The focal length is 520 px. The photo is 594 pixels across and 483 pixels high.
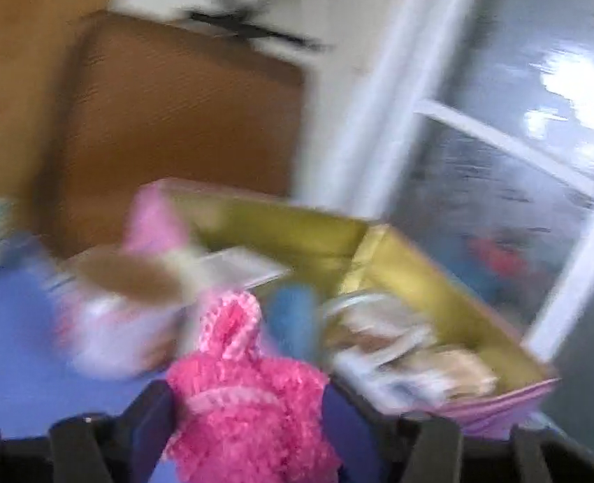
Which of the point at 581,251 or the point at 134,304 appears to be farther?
the point at 581,251

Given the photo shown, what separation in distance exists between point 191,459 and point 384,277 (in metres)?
0.501

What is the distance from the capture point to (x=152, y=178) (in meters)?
0.555

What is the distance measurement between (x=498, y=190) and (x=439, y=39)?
0.244 metres

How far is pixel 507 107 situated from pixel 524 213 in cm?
14.8

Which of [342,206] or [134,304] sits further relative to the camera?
[342,206]

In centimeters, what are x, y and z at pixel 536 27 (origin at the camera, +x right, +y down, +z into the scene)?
(33.6, -29.9, 62.7)

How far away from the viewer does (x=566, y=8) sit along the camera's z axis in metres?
0.592

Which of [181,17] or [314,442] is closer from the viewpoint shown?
[314,442]

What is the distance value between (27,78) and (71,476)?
47.5 centimetres

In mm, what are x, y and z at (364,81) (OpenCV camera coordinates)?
(105, -244, 764)

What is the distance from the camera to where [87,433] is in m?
0.090

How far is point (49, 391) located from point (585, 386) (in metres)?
0.583

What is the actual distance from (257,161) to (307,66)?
14.7 cm

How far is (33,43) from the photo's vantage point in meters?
0.428

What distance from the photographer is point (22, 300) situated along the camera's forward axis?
346 mm

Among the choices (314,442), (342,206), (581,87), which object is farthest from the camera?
(342,206)

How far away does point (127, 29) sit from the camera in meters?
0.472

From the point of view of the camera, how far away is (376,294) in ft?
1.566

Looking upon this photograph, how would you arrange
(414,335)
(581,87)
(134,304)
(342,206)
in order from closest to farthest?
(134,304)
(414,335)
(581,87)
(342,206)

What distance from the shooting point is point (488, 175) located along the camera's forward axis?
0.688 m

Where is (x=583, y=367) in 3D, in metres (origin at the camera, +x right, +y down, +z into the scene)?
(0.356, 0.148, 0.557)

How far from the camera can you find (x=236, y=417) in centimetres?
13.7
